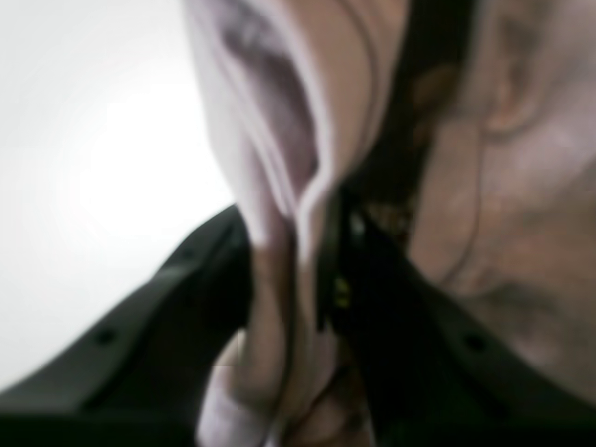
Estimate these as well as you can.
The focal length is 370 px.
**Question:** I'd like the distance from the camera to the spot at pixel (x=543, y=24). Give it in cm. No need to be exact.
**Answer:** 11

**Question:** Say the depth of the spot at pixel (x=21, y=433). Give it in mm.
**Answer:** 39

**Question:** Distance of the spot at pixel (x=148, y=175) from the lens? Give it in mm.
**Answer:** 179

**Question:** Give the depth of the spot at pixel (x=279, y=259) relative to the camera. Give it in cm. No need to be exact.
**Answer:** 10

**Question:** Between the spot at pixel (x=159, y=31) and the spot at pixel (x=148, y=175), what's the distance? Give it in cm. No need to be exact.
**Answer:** 6

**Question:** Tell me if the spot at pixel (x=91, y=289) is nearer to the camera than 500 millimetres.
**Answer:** yes

